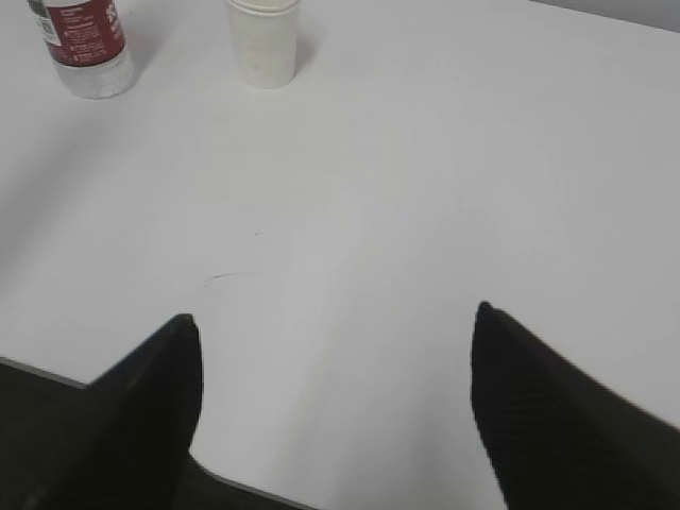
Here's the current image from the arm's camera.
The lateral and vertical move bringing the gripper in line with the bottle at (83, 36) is 8 in left and 2 in up.
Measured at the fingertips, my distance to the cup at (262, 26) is 16 in.
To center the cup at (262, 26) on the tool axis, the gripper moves 2 in left and 2 in up.
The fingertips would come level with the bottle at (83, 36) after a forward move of 15 in.
